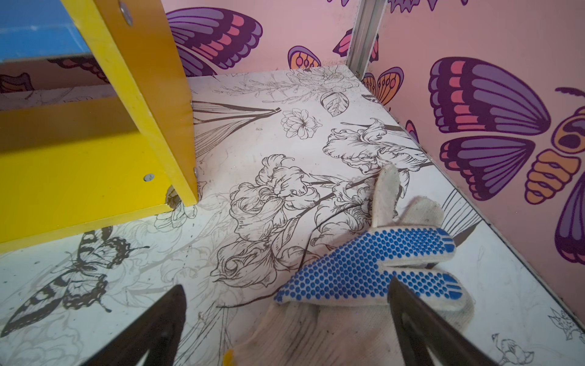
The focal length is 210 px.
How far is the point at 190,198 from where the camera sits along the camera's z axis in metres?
0.20

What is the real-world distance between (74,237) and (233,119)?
20.0 cm

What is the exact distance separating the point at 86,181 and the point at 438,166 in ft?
1.45

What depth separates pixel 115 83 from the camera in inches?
4.38

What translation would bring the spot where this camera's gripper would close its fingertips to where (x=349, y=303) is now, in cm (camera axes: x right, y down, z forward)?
(4.5, 3.3, 5.1)

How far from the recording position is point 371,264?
16.0 centimetres

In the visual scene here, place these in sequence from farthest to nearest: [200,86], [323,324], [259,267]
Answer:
[200,86] > [259,267] > [323,324]

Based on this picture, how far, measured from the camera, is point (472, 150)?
0.26 metres

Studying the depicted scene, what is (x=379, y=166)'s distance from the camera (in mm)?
246

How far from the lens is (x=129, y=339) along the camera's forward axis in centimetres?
6.5

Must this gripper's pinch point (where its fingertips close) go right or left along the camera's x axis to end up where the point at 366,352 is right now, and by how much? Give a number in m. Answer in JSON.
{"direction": "right", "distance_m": 0.052}

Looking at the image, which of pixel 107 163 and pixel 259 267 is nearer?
pixel 259 267

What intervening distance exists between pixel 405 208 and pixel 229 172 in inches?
7.41

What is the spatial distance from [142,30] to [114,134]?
5.82 inches

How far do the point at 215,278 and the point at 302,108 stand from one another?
24.3 cm

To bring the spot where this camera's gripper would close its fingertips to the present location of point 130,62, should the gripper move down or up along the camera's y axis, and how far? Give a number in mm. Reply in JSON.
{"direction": "up", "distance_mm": 111}

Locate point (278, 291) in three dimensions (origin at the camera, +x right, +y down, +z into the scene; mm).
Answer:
(-7, 78, 152)

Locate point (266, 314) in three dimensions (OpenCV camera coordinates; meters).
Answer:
(-0.014, 0.090, 0.145)

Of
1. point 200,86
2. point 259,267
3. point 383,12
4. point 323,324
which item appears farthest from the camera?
point 383,12

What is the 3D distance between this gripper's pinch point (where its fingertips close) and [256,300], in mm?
71

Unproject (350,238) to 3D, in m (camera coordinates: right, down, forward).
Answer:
(0.059, 0.051, 0.189)

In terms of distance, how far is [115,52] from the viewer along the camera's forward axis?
10.2 cm

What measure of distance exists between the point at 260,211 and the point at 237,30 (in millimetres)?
323

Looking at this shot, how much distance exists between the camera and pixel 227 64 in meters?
0.40

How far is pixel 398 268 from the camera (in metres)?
0.16

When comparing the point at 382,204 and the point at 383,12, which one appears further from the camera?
the point at 383,12
